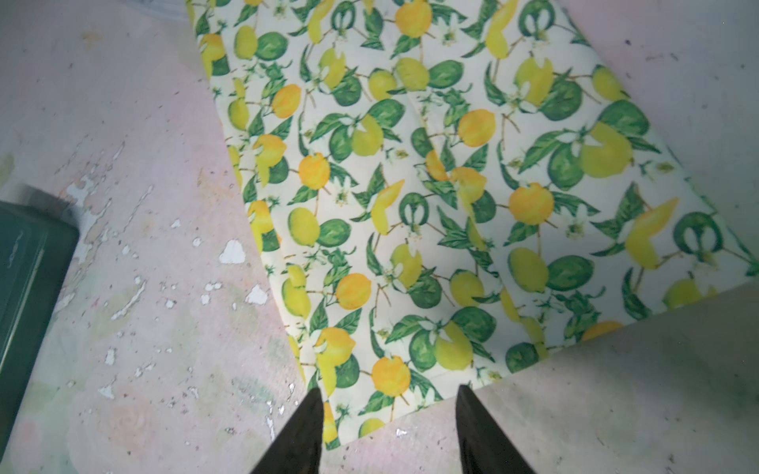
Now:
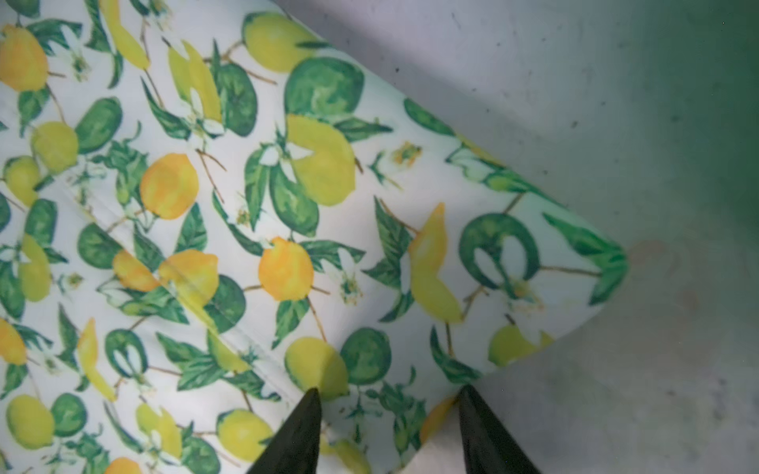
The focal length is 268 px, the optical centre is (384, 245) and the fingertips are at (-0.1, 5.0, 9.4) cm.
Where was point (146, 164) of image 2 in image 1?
[467, 109]
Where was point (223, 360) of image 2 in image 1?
[472, 239]
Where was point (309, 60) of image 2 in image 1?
[624, 101]
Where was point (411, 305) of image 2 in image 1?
[621, 250]
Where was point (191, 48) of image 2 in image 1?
[549, 64]
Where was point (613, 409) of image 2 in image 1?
[697, 372]
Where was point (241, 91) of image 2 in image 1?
[570, 97]
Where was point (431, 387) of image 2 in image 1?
[609, 307]
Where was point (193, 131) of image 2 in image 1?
[508, 103]
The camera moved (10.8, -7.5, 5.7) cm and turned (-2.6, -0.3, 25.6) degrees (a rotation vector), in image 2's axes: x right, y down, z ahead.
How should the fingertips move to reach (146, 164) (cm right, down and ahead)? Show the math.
Match in image 1: (467, 109)
Lens distortion: small
With the camera's turn undone = (467, 109) rotated by (2.6, 0.3, -25.6) degrees = (399, 70)
Shift in x = 399 - 146 = 253 px
Pixels from centre = 399 - 384 = 15 px
Depth = (focal length * move right - pixels from centre * move ahead) / shift = (268 * 10.8 - 15 * 5.7) / 253 = (2894.4 - 85.5) / 253 = 2808.9 / 253 = 11.1 cm
Right of the camera ~ -9.9 cm
Down from the camera ~ -3.2 cm
From the fingertips = (right, down, depth) - fingertips = (-9.9, -3.2, 11.1) - (-0.1, 5.0, 9.4) = (-9.8, -8.2, 1.7) cm
Between the fingers? no
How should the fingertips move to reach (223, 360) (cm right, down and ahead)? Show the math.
Match in image 1: (472, 239)
Lens distortion: small
With the camera's turn undone = (472, 239) rotated by (2.6, 0.3, -25.6) degrees = (460, 189)
Shift in x = 460 - 223 = 237 px
Pixels from centre = 460 - 384 = 76 px
Depth = (focal length * move right - pixels from centre * move ahead) / shift = (268 * 10.8 - 76 * 5.7) / 237 = (2894.4 - 433.2) / 237 = 2461.2 / 237 = 10.4 cm
Right of the camera ~ -6.3 cm
Down from the camera ~ 4.2 cm
From the fingertips = (right, down, depth) - fingertips = (-6.3, 4.2, 10.4) - (-0.1, 5.0, 9.4) = (-6.2, -0.8, 1.0) cm
Between the fingers? no
